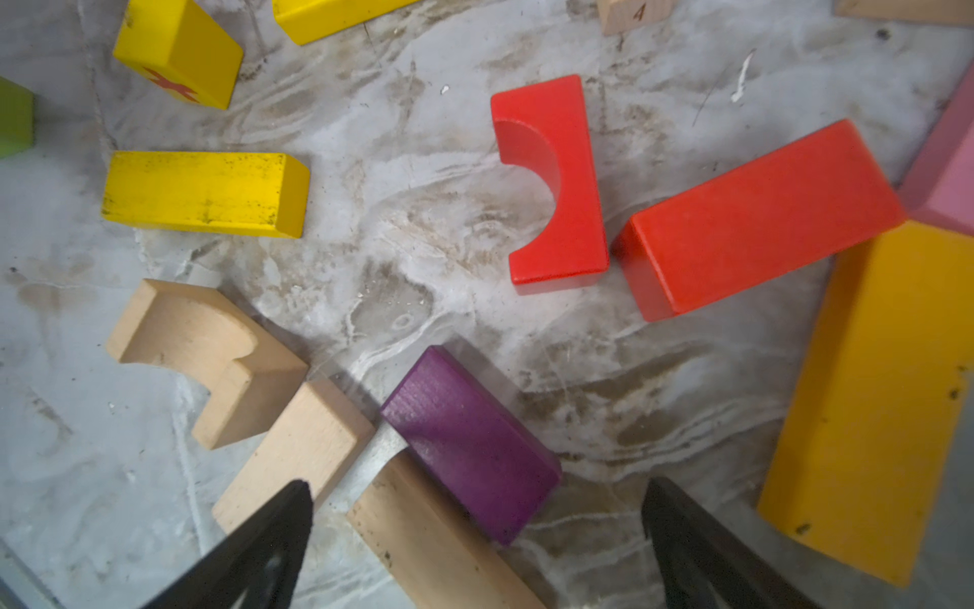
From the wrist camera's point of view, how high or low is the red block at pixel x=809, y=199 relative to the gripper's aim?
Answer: up: 2.8 inches
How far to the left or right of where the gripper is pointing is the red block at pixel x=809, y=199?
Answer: right: 3.3 inches
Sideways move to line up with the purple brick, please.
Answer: left: 0.1 inches
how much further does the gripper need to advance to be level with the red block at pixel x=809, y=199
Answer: approximately 1.1 inches
